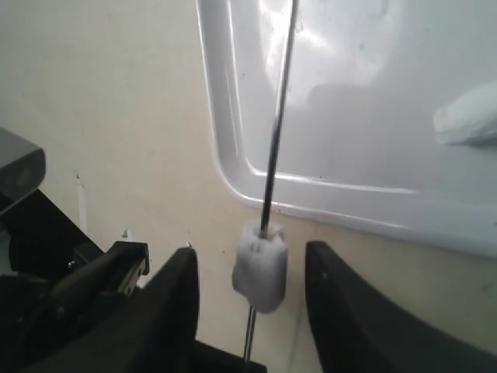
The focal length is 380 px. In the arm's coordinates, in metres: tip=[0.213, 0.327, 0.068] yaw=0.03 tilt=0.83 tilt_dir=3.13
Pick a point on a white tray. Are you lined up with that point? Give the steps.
White tray: at (363, 165)
Spot straight below the gripper: (373, 213)
Gap right in the image ≈ -0.010 m
Gap up in the image ≈ 0.018 m
Image right, in the arm's axes = (cos(yaw), sin(yaw)) = (cos(0.03), sin(0.03)) = (1.000, 0.030)
Image up, in the arm's axes = (-sin(yaw), cos(yaw)) = (-0.030, 1.000)
Move = gap right · image right + gap up · image up = -0.010 · (1.000, 0.030) + 0.018 · (-0.030, 1.000) = (-0.011, 0.018) m
Goal = tip + move = (0.213, 0.327) + (-0.011, 0.018) = (0.202, 0.345) m
Distance to move = √((-0.011)² + 0.018²) = 0.021 m
Lined up (within 0.02 m)? 0.021 ≥ 0.02, so no
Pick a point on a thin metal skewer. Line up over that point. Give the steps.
Thin metal skewer: at (287, 52)
Spot straight below the gripper: (373, 213)
Gap right in the image ≈ -0.060 m
Gap up in the image ≈ 0.066 m
Image right, in the arm's axes = (cos(yaw), sin(yaw)) = (cos(0.03), sin(0.03)) = (1.000, 0.030)
Image up, in the arm's axes = (-sin(yaw), cos(yaw)) = (-0.030, 1.000)
Move = gap right · image right + gap up · image up = -0.060 · (1.000, 0.030) + 0.066 · (-0.030, 1.000) = (-0.062, 0.064) m
Goal = tip + move = (0.213, 0.327) + (-0.062, 0.064) = (0.151, 0.391) m
Distance to move = √((-0.062)² + 0.064²) = 0.089 m
Lined up before the move (within 0.02 m)? 0.089 ≥ 0.02, so no
